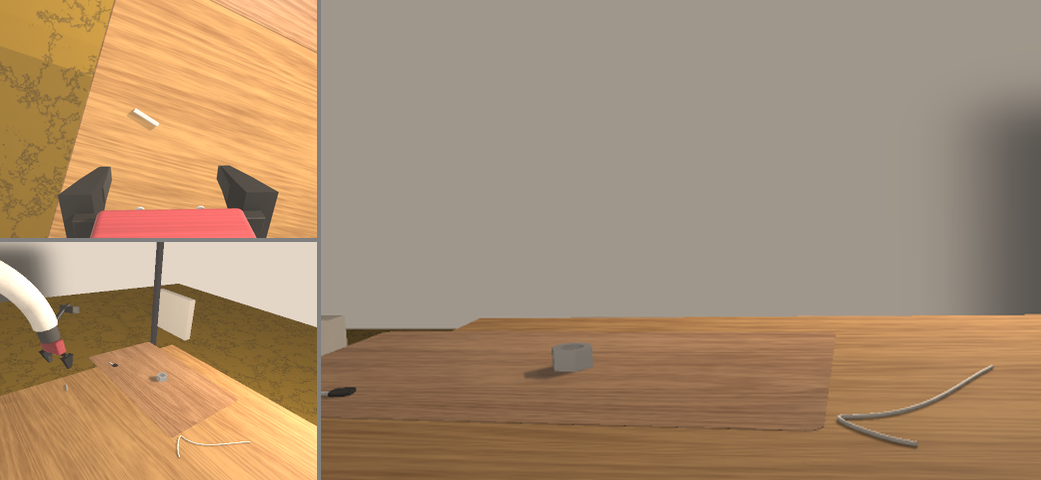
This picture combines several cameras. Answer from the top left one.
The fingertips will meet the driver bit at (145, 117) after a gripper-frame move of 2 cm to the left, 1 cm up and 11 cm forward.
